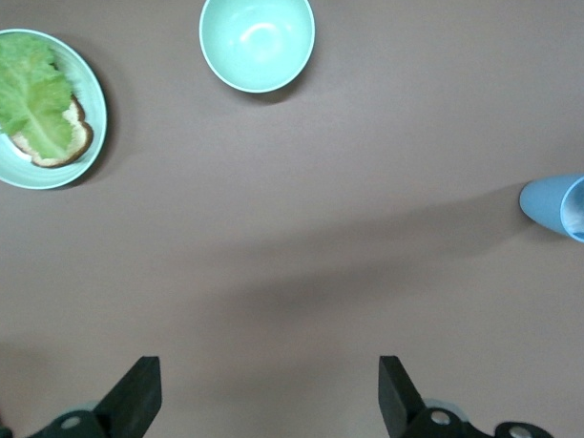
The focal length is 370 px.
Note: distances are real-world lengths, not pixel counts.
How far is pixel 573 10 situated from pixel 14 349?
0.90 metres

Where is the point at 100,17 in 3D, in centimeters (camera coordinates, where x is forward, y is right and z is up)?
(47.4, -24.5, 25.8)

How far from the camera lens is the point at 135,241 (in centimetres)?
52.4

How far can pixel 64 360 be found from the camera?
1.834 feet

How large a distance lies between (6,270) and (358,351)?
1.737 feet

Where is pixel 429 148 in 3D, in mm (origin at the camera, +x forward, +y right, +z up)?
(491, 184, 94)

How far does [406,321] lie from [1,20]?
2.219ft

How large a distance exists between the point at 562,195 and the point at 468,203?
0.11 meters

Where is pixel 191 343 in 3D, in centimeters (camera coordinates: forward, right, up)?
(54.9, -15.0, -18.5)

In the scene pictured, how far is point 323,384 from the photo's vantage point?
1.819ft

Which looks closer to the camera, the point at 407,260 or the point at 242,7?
the point at 242,7

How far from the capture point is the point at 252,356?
1.803 ft

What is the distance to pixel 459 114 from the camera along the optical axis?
1.584 ft

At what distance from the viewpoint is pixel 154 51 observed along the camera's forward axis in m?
0.48

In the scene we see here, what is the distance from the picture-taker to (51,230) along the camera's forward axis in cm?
52.4

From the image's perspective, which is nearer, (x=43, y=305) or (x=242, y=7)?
(x=242, y=7)

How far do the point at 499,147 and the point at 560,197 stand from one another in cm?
10.9

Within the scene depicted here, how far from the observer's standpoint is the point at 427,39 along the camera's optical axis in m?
0.47

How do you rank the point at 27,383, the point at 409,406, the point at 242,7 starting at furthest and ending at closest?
the point at 27,383, the point at 242,7, the point at 409,406

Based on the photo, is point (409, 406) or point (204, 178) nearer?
point (409, 406)

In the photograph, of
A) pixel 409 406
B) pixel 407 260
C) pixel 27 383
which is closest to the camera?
pixel 409 406

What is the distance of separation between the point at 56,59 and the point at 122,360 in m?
0.43

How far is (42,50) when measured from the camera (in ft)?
1.51
